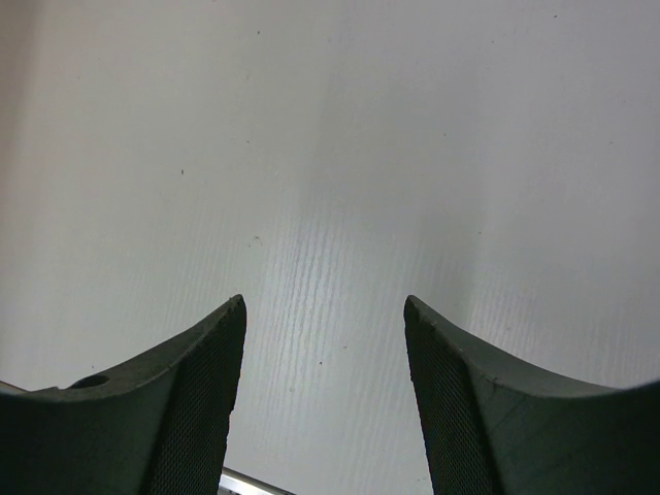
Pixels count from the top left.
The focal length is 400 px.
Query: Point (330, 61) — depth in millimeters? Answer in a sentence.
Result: It's 283 mm away.
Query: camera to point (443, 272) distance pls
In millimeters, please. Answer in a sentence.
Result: The depth is 253 mm.
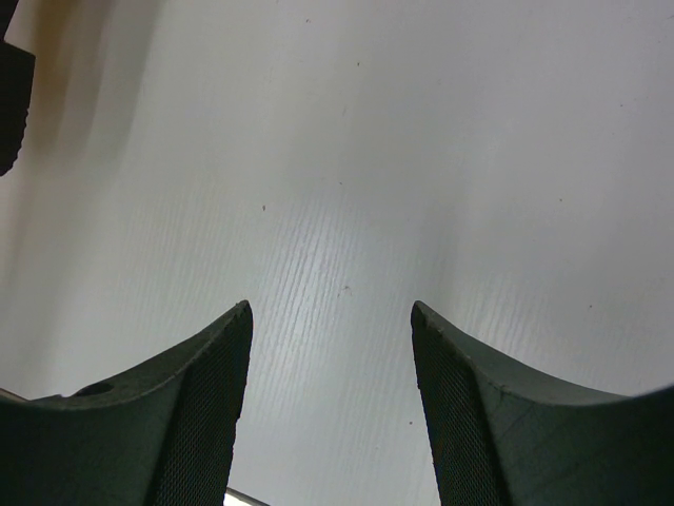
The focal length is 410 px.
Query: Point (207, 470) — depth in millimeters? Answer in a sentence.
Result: It's 97 mm away.
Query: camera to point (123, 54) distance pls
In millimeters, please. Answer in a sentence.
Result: The depth is 332 mm.
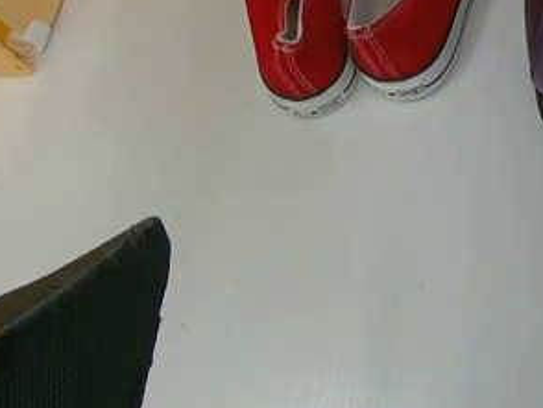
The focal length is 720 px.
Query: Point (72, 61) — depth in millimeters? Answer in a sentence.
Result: It's 595 mm away.
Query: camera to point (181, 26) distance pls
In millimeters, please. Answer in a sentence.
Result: The depth is 559 mm.
